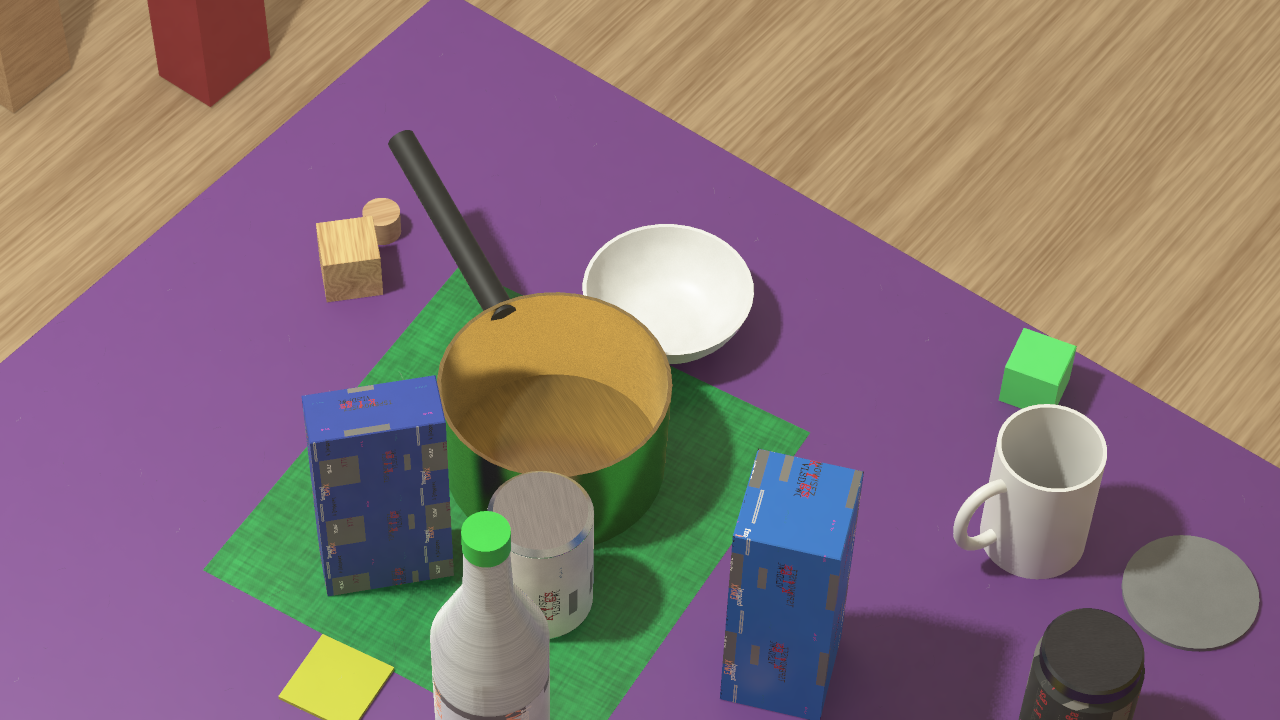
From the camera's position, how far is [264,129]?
137.16 inches

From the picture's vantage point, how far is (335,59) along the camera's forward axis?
11.681 ft

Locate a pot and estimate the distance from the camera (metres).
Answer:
[545, 382], 2.184 metres

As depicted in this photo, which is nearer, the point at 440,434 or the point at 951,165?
the point at 440,434

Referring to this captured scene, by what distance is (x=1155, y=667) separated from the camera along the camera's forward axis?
2.040 metres

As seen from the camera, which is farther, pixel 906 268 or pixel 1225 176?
pixel 1225 176

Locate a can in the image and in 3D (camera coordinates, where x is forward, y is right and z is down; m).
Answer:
(550,544), at (1.961, -0.061, 0.126)

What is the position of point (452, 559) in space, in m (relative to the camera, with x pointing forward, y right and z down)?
(2.059, -0.135, 0.143)

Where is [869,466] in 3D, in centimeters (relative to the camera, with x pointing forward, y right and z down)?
(214.6, 17.2, 8.0)

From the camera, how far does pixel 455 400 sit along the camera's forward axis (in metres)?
2.134

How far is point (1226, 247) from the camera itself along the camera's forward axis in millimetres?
3397

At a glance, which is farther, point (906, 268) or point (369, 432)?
point (906, 268)

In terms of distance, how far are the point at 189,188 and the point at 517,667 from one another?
1.732 meters

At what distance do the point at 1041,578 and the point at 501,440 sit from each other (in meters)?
0.413

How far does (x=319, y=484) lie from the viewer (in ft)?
6.418

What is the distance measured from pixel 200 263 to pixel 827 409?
1.666 feet

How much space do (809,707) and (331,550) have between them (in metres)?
0.353

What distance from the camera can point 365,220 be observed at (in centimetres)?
222.9

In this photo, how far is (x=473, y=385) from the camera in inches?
84.76
